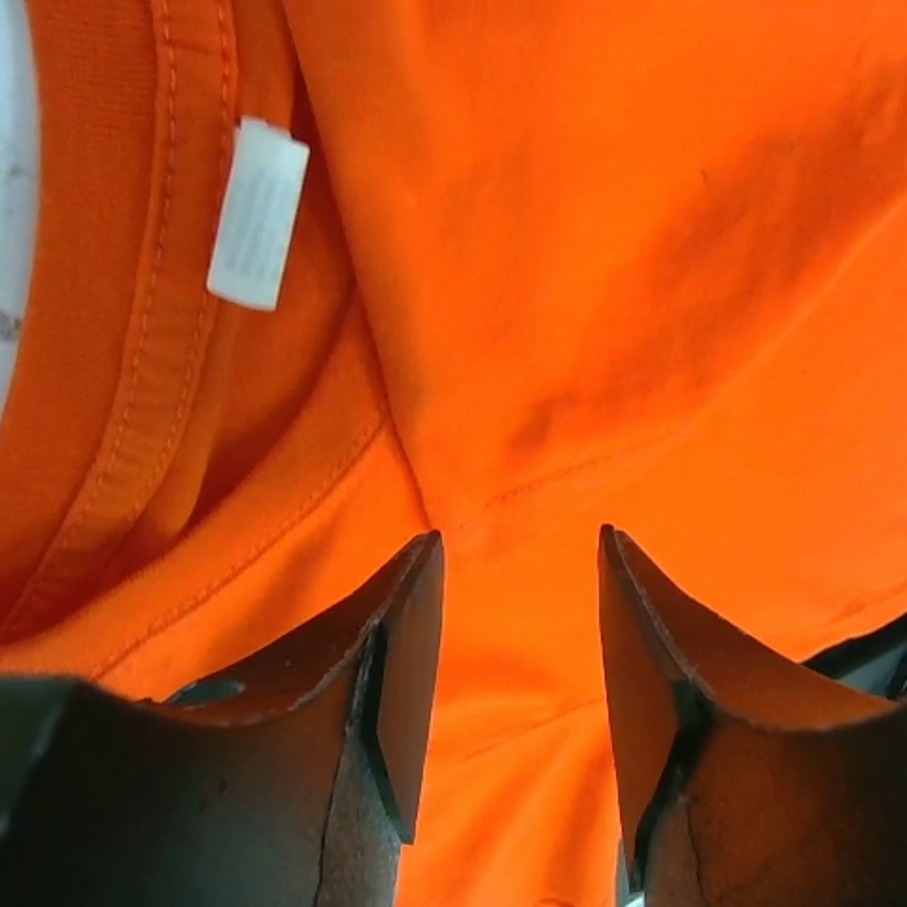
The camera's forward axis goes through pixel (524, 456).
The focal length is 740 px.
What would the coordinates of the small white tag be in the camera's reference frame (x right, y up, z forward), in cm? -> [-4.4, 3.4, 11.9]
